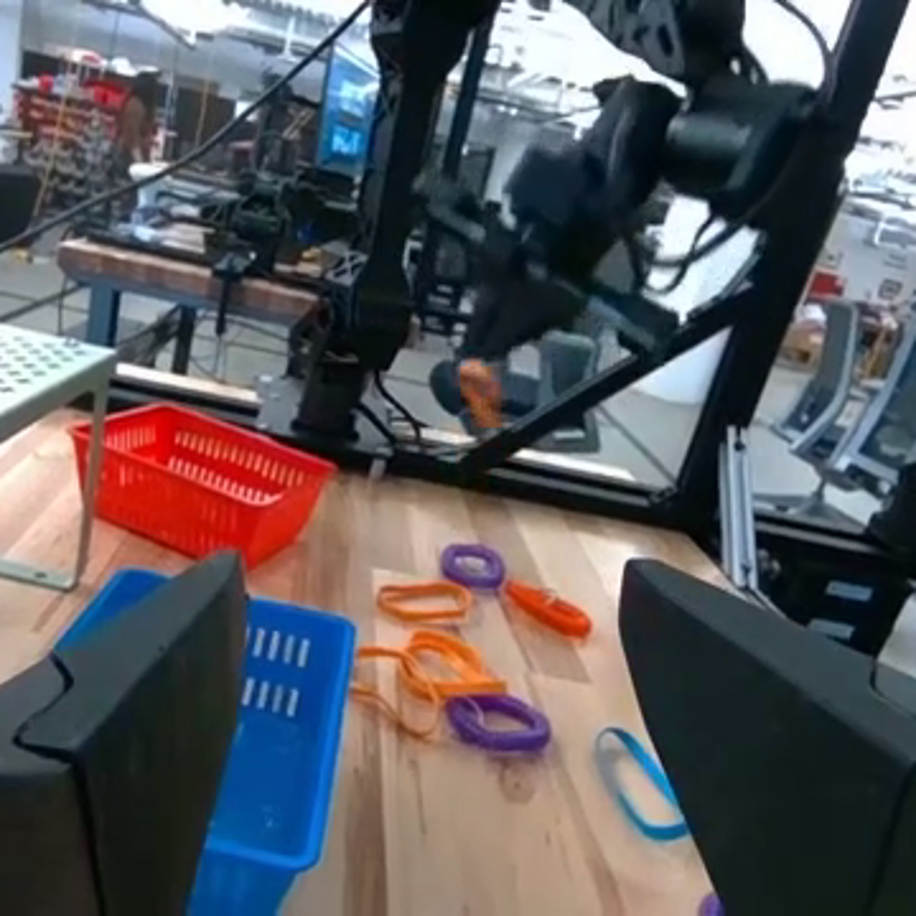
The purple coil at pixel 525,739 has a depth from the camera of 42 cm.
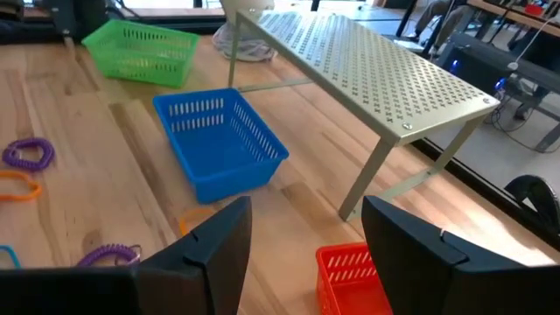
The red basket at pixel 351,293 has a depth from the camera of 27 cm.
